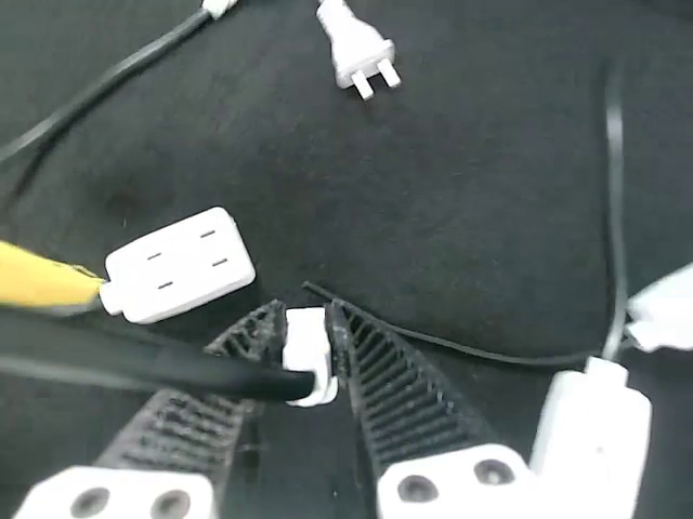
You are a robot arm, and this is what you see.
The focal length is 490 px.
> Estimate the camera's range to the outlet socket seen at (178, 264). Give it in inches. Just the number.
7
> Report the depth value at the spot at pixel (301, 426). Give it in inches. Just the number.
8
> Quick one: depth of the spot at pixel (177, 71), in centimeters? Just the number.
22
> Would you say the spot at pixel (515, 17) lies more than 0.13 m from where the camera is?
Yes.
